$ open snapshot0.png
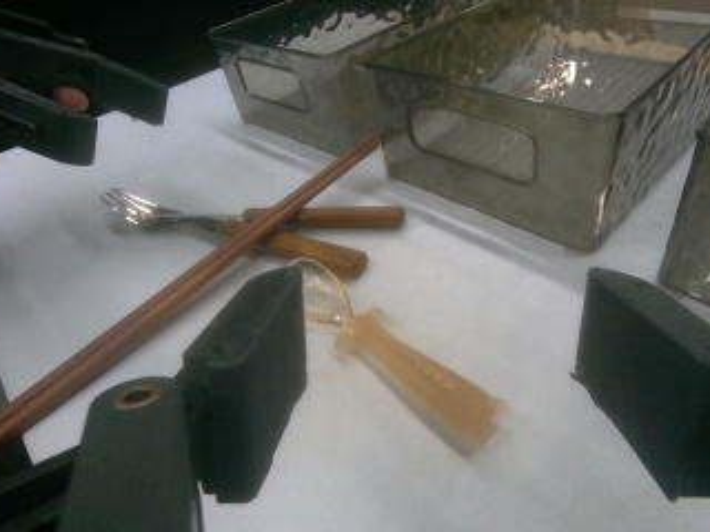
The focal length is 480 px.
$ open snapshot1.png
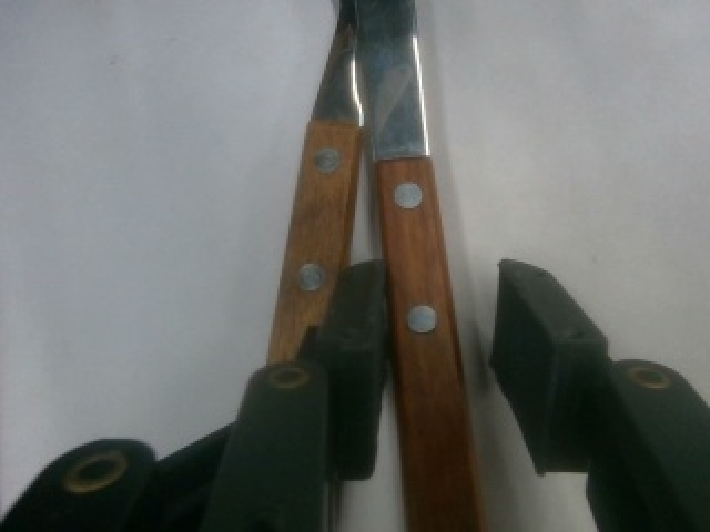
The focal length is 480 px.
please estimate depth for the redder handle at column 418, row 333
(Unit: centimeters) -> It's 8.6 cm away.
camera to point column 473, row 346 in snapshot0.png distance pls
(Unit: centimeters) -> Estimated at 21.1 cm.
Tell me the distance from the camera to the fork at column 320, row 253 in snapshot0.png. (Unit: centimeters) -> Maybe 26.4 cm.
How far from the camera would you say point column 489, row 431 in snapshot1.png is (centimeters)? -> Roughly 10.5 cm.
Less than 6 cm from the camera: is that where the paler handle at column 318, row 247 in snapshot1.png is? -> No.
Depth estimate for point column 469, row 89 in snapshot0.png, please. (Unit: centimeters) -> I'd estimate 23.2 cm.
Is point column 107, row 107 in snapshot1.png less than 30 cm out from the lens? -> Yes.
